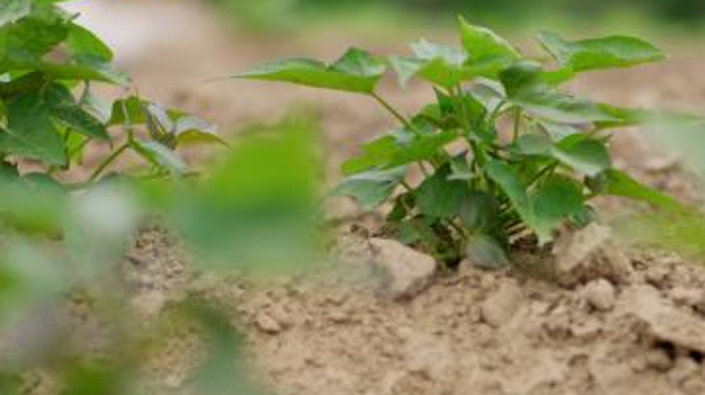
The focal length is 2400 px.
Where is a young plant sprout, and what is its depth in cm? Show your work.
Position in the image: (483, 141)
Edge pixels: (242, 74), (670, 203)
Apparent size = sqrt((670 - 242)**2 + (203 - 74)**2) = 447 px
True size ~ 26.3 cm
Distance = focal length * true size / apparent size = 2400 * 26.3 / 447 = 141.2 cm
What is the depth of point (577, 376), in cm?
133.2
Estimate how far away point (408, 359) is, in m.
1.344
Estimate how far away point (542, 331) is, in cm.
136.4
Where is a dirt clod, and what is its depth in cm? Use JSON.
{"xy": [668, 322], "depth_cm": 134.8}
